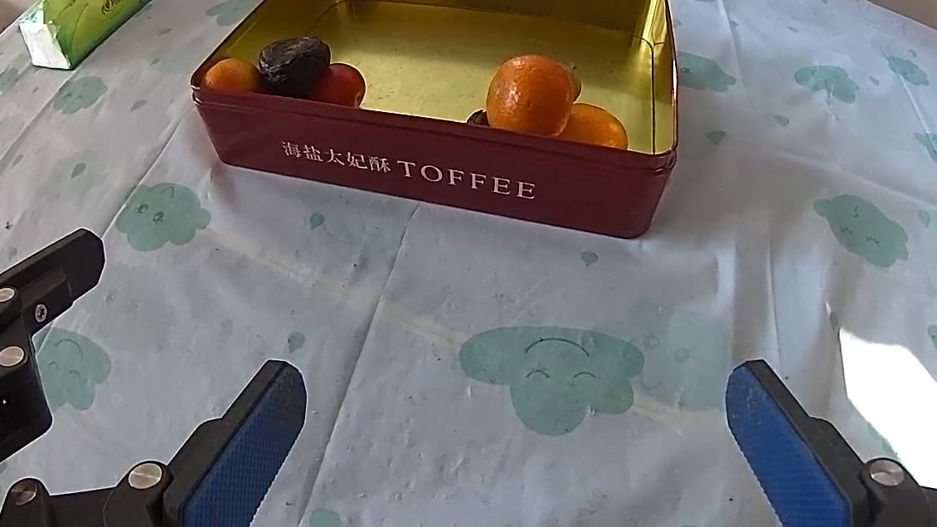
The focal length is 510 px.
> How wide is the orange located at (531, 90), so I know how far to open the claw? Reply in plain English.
The real-world width of the orange located at (531, 90) is close to 0.037 m.
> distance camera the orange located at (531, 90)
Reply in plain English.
The camera sees the orange located at (531, 90) at a depth of 0.206 m.
